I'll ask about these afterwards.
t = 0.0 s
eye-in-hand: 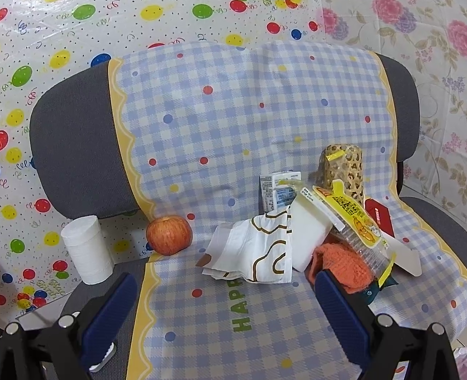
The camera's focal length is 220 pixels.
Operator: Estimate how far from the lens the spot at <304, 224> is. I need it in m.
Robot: Roughly 0.308 m
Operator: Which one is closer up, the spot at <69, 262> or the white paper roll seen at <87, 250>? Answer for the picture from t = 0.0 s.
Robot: The white paper roll seen at <87, 250>
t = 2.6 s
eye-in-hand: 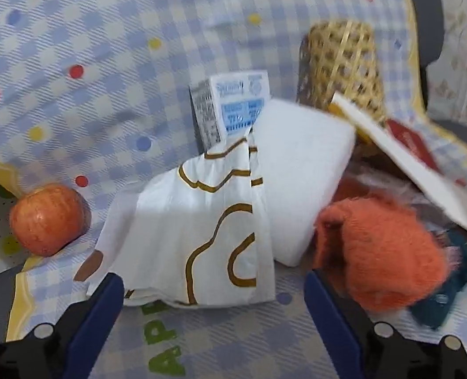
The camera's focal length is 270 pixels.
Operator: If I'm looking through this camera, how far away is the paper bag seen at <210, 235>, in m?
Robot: Roughly 0.173 m
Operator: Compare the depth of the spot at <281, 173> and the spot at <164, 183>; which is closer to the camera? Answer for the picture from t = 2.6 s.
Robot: The spot at <281, 173>
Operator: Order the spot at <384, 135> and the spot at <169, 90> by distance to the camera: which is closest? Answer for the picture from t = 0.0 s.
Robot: The spot at <169, 90>
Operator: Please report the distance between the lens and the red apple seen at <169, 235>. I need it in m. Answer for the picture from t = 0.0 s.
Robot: Roughly 0.361 m
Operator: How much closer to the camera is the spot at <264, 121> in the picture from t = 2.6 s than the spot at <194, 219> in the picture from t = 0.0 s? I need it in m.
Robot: 0.242 m
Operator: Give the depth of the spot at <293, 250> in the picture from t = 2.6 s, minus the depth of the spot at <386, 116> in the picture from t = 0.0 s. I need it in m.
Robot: -0.241 m
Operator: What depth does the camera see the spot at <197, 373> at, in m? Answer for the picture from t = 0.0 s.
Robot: Roughly 0.188 m
